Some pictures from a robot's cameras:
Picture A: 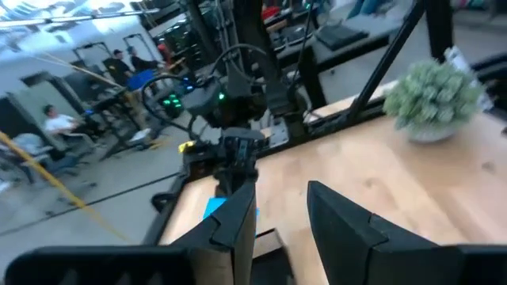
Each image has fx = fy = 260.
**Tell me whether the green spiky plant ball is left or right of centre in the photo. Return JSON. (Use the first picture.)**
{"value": "right"}

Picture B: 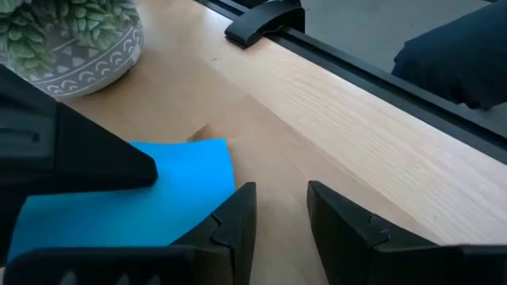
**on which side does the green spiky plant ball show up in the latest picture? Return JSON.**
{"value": "left"}

